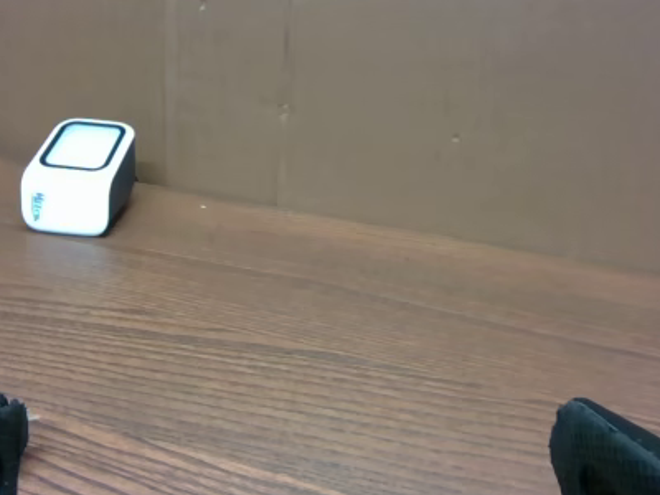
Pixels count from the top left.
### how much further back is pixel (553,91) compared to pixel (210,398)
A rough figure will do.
~0.19m

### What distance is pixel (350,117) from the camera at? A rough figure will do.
~0.60m

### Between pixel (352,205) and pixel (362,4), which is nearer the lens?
pixel (362,4)

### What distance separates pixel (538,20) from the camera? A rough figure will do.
~0.53m

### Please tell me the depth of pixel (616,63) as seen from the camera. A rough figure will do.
~0.53m

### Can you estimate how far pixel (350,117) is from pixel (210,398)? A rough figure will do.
~0.36m

